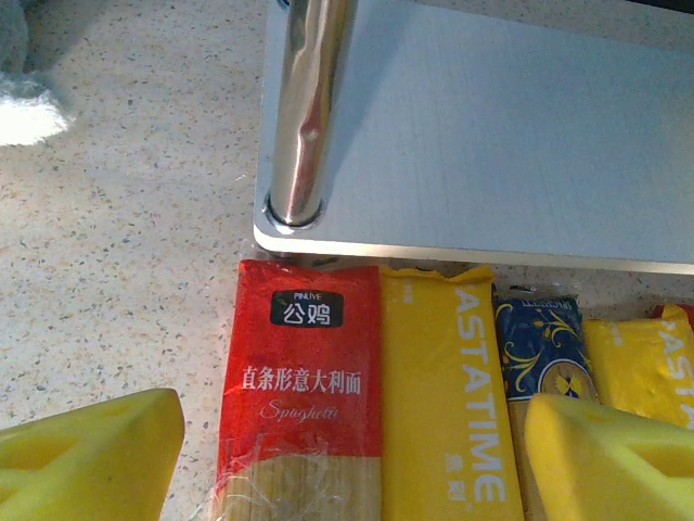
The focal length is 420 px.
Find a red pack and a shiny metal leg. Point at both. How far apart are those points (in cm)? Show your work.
Red pack: pixel (301, 385), depth ~ 21.7 cm
Shiny metal leg: pixel (319, 27), depth ~ 13.3 cm
Offset across the image ~ 13.9 cm
Depth offset = 21.7 - 13.3 = 8.4 cm
Total distance = sqrt(offset across the image**2 + depth offset**2) = sqrt(13.9**2 + 8.4**2) = 16.2 cm
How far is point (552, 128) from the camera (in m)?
0.279
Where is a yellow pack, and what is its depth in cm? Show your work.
Position in the image: (449, 464)
Opposite edges: (383, 395), (504, 393)
Apparent size = sqrt((504 - 383)**2 + (395 - 393)**2) = 121 px
True size ~ 6.8 cm
Depth = focal length * true size / apparent size = 420 * 6.8 / 121 = 23.6 cm
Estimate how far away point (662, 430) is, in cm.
7.1
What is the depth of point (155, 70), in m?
0.315
